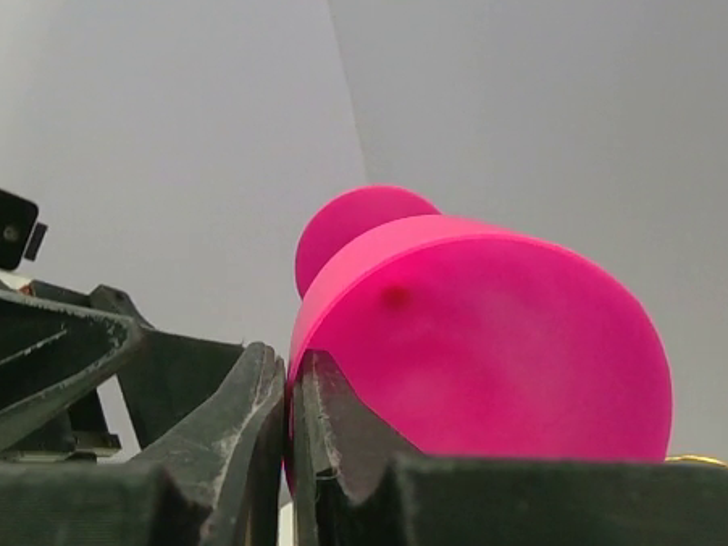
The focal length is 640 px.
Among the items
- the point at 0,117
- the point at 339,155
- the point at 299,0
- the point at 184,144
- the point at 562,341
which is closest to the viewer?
the point at 562,341

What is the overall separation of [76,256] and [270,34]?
36.4 centimetres

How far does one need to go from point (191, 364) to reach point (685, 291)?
0.51 metres

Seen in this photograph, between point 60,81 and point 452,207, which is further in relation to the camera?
point 452,207

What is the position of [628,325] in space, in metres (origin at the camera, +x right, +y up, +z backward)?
(0.057, -0.011, -0.142)

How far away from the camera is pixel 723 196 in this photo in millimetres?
569

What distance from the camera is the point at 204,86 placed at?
0.75 metres

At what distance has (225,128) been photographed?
2.557ft

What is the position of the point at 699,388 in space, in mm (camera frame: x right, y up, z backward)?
(333, -115, -662)

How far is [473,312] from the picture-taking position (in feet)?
0.56

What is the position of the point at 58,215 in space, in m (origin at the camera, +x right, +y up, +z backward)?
(-0.338, 0.064, -0.673)

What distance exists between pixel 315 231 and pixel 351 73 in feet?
2.08

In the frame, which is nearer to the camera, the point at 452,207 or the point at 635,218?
the point at 635,218

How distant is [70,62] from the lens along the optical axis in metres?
0.66

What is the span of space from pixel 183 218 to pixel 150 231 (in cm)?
4.4

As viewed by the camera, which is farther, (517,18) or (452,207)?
(452,207)

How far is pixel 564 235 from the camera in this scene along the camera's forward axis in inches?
27.95

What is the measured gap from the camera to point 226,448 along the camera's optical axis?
83 mm

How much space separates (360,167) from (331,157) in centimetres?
5.3

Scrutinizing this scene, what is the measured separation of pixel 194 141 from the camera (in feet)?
2.48

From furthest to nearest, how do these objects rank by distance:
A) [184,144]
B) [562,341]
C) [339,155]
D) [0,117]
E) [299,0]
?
1. [339,155]
2. [299,0]
3. [184,144]
4. [0,117]
5. [562,341]

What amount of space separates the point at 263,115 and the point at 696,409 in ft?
1.95

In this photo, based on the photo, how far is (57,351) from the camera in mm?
232
